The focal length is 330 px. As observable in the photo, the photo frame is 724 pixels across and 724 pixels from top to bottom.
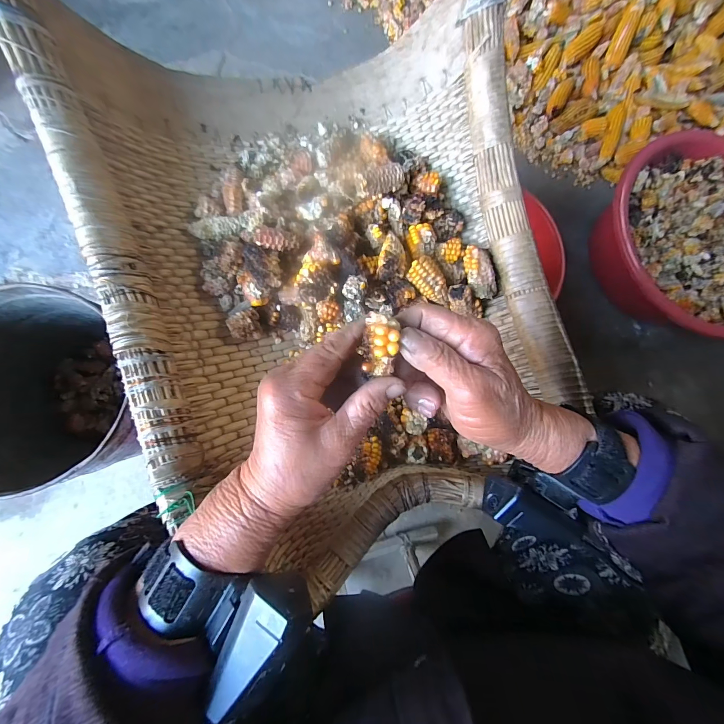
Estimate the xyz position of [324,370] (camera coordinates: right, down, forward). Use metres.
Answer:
(-0.022, 0.005, 0.189)

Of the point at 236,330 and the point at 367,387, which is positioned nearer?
the point at 367,387

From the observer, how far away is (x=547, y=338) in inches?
12.96

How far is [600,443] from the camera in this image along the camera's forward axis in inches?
8.07

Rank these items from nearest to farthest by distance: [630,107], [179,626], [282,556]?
[179,626] → [282,556] → [630,107]

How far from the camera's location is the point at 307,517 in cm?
32.3

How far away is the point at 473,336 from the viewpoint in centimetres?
19.2

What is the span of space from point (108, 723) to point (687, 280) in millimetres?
1010

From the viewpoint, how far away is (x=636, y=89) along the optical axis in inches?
33.68

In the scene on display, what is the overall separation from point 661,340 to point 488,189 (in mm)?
756

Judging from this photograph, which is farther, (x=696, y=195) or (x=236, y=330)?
(x=696, y=195)

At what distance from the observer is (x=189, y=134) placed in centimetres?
35.3

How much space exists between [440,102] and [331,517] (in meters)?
0.463

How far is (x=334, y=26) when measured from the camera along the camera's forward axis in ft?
2.677

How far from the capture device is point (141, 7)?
0.754 metres

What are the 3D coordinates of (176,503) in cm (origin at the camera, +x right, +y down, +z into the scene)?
(-13.6, 10.4, 24.4)

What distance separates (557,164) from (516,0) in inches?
16.37

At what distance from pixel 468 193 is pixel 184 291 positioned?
0.326 metres

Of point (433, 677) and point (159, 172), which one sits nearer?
point (433, 677)

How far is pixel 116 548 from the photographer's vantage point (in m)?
0.252

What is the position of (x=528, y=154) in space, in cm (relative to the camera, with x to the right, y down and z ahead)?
(42.3, -52.9, 84.5)

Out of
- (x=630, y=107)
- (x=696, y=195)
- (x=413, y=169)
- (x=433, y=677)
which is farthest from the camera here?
(x=630, y=107)

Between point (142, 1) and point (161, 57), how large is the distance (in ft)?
0.519
